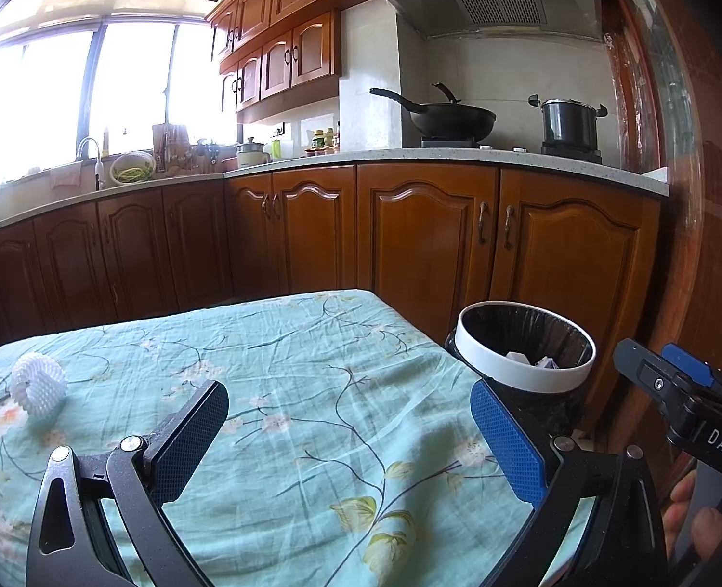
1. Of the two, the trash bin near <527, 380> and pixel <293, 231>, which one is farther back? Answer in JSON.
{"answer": "pixel <293, 231>"}
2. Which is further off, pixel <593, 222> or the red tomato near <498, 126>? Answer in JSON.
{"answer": null}
